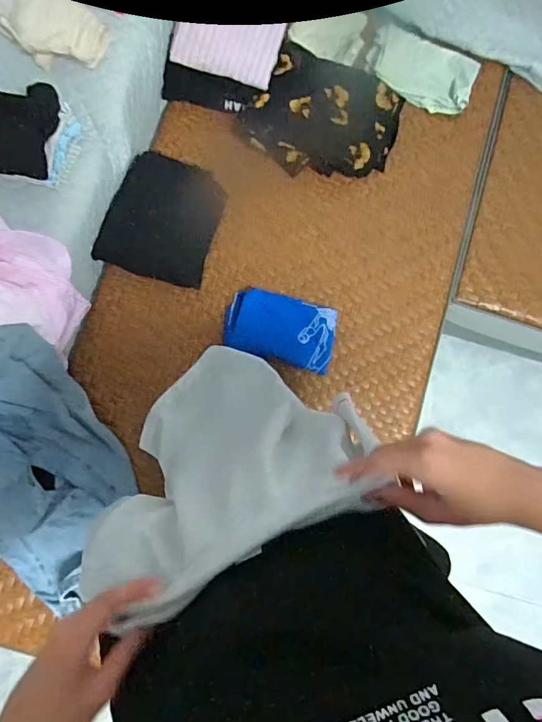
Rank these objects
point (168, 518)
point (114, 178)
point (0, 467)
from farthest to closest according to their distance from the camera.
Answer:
point (114, 178)
point (0, 467)
point (168, 518)

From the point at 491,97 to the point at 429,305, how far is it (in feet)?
1.59

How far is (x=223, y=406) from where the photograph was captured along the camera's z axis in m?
0.80

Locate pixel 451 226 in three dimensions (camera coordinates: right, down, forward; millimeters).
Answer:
(377, -280, 939)

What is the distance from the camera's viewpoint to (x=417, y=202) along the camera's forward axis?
94.1cm

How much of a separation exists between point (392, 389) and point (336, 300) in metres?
0.21

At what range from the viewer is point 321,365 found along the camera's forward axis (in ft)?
2.88

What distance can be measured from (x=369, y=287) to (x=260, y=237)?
245 millimetres

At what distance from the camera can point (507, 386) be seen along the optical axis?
1.28 meters

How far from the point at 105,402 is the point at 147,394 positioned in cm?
7.9

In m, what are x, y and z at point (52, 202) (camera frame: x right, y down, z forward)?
(-0.359, -0.261, 0.740)

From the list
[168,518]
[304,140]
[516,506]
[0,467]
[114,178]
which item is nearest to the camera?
[516,506]

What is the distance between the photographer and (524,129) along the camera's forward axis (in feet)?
3.23

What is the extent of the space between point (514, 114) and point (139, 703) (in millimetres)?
1207

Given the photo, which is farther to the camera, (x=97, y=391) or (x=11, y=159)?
(x=97, y=391)

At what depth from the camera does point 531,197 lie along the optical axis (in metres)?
0.95

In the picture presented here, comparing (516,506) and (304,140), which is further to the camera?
(304,140)

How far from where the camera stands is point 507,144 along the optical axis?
975 mm

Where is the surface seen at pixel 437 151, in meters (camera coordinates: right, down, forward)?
(0.353, -0.446, 0.957)

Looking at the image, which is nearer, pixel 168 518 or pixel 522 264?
pixel 168 518

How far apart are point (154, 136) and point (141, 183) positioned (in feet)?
0.51

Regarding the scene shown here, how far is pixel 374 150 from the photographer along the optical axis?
92.4 centimetres

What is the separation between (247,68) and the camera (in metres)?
0.88
